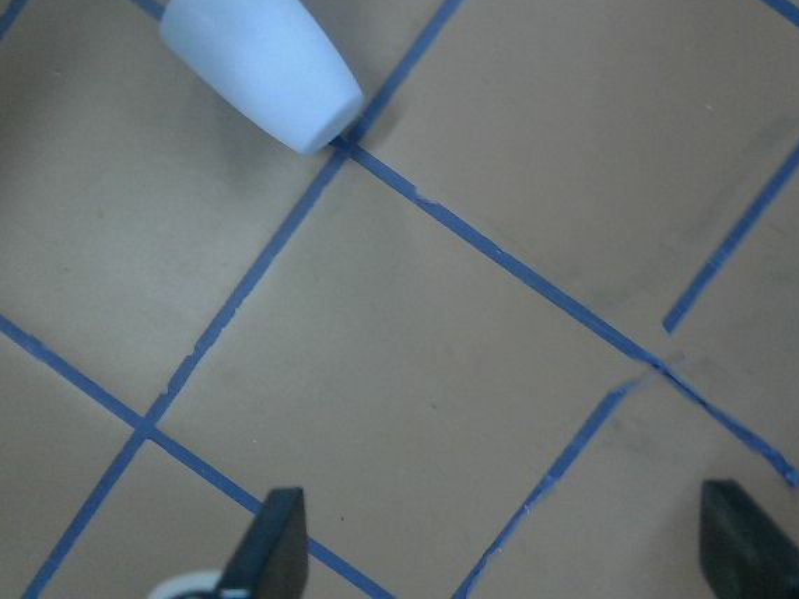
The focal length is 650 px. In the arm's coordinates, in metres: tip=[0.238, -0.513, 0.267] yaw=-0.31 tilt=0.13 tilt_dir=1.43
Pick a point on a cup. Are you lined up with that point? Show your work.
Cup: at (234, 21)
Going straight down, the gripper lands at: (482, 359)
Offset right in the picture ≈ -0.136 m
Offset up in the picture ≈ 0.200 m
Picture right, in the arm's axes = (cos(yaw), sin(yaw)) = (cos(-0.31), sin(-0.31)) = (0.952, -0.305)
Picture up, in the arm's axes = (-sin(yaw), cos(yaw)) = (0.305, 0.952)
Move = offset right · picture right + offset up · picture up = -0.136 · (0.952, -0.305) + 0.200 · (0.305, 0.952) = (-0.068, 0.232) m
Target = tip + move = (0.238, -0.513) + (-0.068, 0.232) = (0.170, -0.281) m
Length of the move = √((-0.068)² + 0.232²) = 0.242 m
Lined up (within 0.02 m)? 0.242 ≥ 0.02, so no
